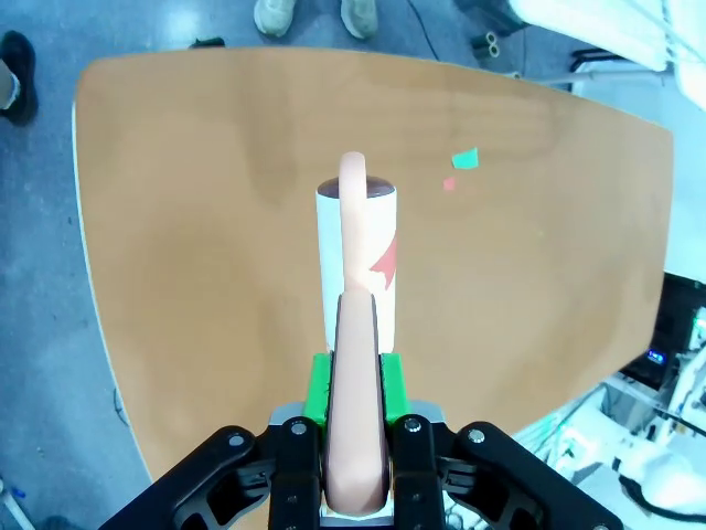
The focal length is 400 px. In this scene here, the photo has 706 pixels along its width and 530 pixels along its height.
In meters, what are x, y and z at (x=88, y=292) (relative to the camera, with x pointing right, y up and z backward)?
(-0.765, -0.060, -0.988)

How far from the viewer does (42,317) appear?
93.0 centimetres

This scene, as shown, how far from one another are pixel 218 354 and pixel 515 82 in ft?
1.65

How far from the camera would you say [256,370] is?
0.41 m

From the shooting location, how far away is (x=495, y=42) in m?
1.38

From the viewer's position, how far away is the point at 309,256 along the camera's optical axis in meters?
0.41

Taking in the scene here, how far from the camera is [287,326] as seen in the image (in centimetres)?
41.4

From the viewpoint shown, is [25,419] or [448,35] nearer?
[25,419]

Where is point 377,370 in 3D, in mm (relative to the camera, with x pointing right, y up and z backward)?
(8, -32, -125)

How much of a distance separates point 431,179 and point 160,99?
30.3 centimetres

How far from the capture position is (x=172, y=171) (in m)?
0.33

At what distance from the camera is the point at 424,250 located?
1.530 ft

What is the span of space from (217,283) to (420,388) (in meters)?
0.30

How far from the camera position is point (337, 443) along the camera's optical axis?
99mm

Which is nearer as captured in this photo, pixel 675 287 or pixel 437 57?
pixel 437 57

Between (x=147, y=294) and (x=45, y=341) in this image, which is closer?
(x=147, y=294)

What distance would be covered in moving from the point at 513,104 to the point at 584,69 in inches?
64.94

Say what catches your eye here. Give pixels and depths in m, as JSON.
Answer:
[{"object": "lint roller", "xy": [355, 254], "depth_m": 0.153}]
